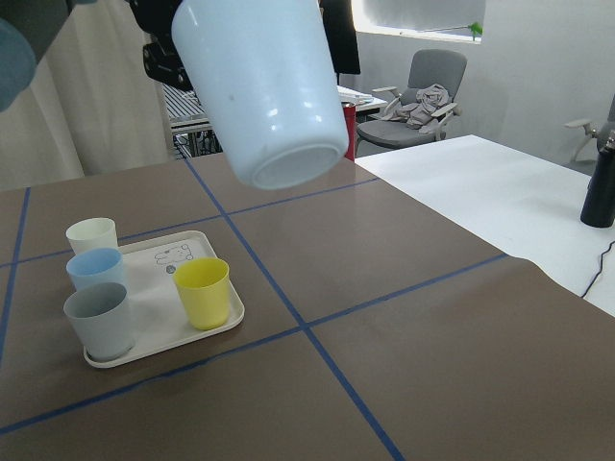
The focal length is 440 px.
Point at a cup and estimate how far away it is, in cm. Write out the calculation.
Pixel: (202, 279)
Edges: (199, 259), (204, 330)
Apparent size = sqrt((204 - 199)**2 + (330 - 259)**2) = 71 px
Real size ~ 10.1 cm
Depth = focal length * real size / apparent size = 440 * 10.1 / 71 = 62.6 cm
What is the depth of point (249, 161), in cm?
26.7
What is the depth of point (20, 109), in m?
1.487
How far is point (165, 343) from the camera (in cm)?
61.8
